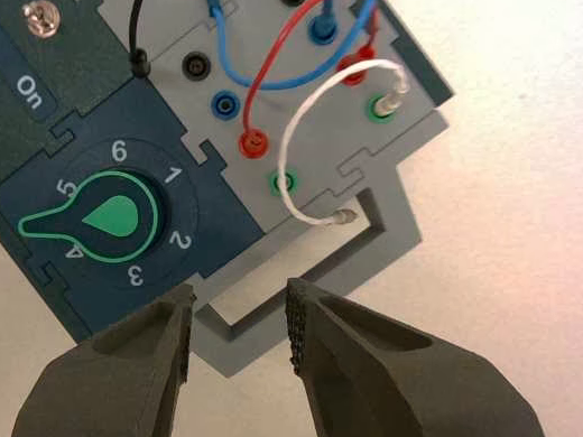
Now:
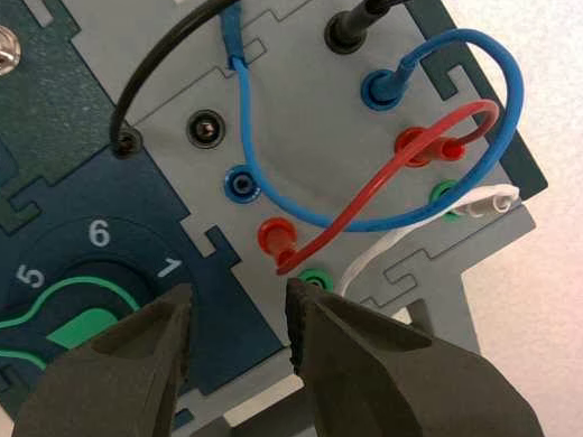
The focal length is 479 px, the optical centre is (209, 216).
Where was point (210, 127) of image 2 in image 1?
[199, 64]
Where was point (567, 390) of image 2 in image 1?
[522, 305]
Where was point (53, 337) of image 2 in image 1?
[86, 220]
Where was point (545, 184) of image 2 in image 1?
[452, 92]
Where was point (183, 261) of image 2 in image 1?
[183, 169]
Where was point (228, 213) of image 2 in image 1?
[216, 128]
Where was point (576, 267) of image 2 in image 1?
[515, 195]
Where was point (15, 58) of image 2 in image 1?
[55, 25]
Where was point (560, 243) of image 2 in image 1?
[498, 176]
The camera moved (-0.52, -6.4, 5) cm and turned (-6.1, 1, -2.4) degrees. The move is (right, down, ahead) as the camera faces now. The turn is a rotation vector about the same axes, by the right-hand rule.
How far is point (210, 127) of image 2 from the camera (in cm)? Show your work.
In image 1: (199, 64)
Lens distortion: small
Without the rotation = (199, 64) rotated by (6.1, -1, 2.4) degrees = (198, 5)
Disparity in y = 5 - 127 = -122 px
Pixels from centre = 5 - 216 = -211 px
Depth = (focal length × move down - pixels from centre × move ahead) / disparity = (479 × (-6.4) - (-211) × 5) / (-122) = (-3065.6 - (-1055)) / (-122) = -2010.6 / (-122) = 16.5 cm
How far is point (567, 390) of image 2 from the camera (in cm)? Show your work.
In image 1: (522, 305)
Lens distortion: small
Without the rotation = (522, 305) rotated by (6.1, -1, 2.4) degrees = (503, 265)
Disparity in y = 265 - 390 = -125 px
Pixels from centre = 265 - 216 = 49 px
Depth = (focal length × move down - pixels from centre × move ahead) / disparity = (479 × (-6.4) - 49 × 5) / (-125) = (-3065.6 - 245) / (-125) = -3310.6 / (-125) = 26.5 cm
